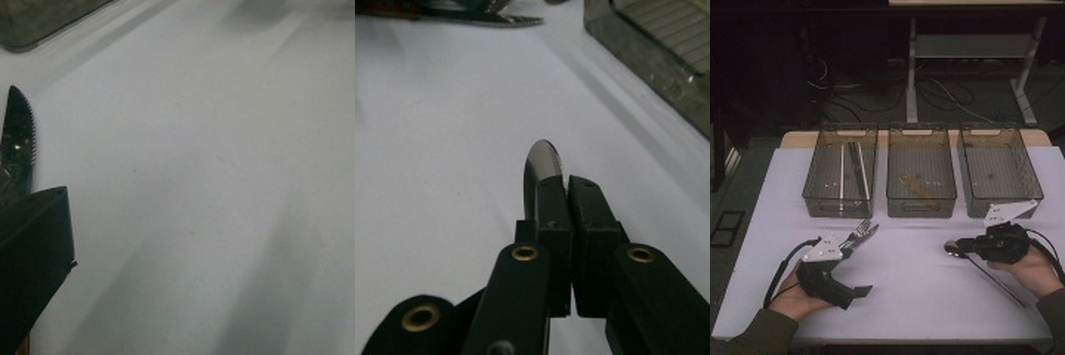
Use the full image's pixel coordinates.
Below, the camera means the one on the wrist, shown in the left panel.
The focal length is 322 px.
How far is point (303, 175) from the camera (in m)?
0.161
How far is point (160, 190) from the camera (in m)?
0.145
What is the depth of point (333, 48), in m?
0.234
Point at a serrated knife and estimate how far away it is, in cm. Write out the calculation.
Location: (15, 159)
Edge pixels: (1, 151), (34, 155)
Apparent span = sqrt((34 - 1)^2 + (155 - 151)^2) = 33 px
True span ≈ 1.5 cm
Depth = focal length * true span / apparent span = 322 * 1.5 / 33 = 14.6 cm
